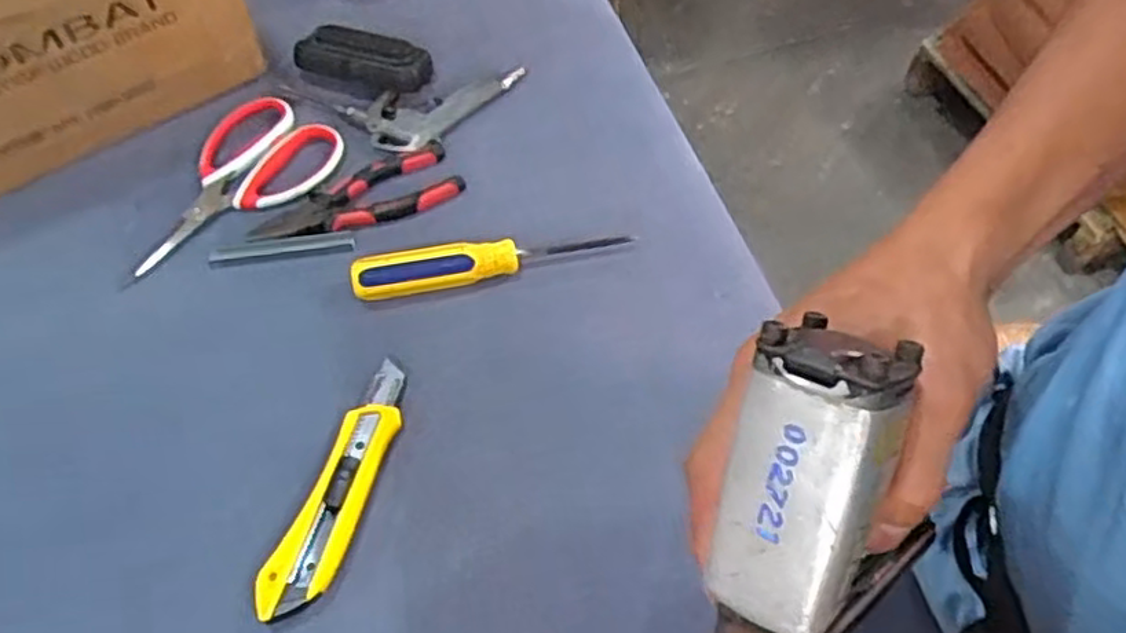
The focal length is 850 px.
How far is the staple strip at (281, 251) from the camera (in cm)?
61.0
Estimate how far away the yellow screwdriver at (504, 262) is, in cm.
59.9
